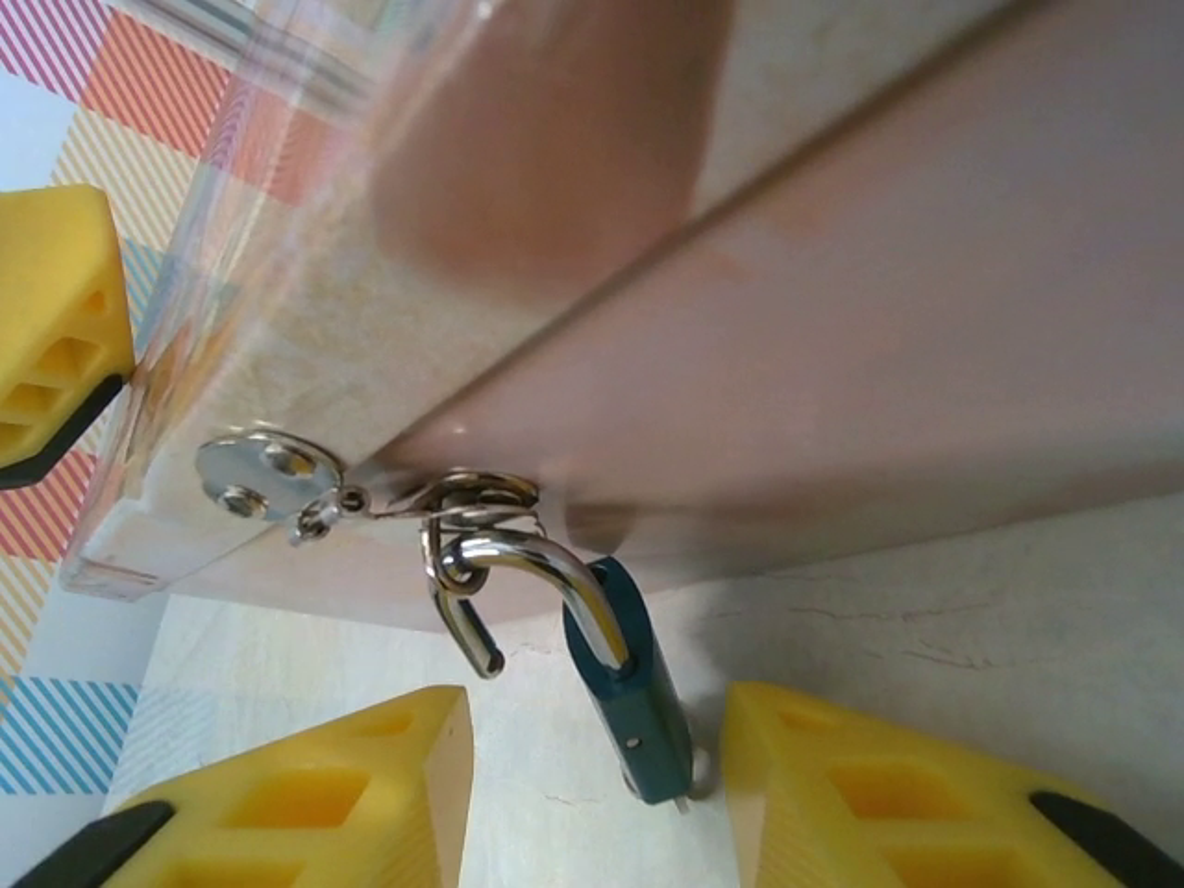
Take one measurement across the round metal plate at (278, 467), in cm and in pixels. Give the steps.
Real size ≈ 1.4 cm
Opposite edges: (200, 476), (341, 476)
Apparent size = 341 − 200 = 141 px
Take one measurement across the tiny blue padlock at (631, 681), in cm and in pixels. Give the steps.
Real size ≈ 1.1 cm
Opposite edges: (591, 696), (666, 669)
Apparent size = √((666 − 591)² + (696 − 669)²) = 80 px
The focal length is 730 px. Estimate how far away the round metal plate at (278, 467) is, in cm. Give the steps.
Depth = focal length × real size / apparent size = 730 × 1.4 / 141 = 7.2 cm
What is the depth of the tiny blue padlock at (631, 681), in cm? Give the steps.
Depth = focal length × real size / apparent size = 730 × 1.1 / 80 = 10.0 cm
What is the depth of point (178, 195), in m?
0.613
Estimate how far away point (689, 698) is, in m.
0.122
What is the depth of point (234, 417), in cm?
6.5
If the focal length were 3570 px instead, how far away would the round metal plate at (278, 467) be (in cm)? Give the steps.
Depth = focal length × real size / apparent size = 3570 × 1.4 / 141 = 35.4 cm
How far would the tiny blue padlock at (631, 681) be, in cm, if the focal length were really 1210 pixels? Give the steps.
Depth = focal length × real size / apparent size = 1210 × 1.1 / 80 = 16.6 cm
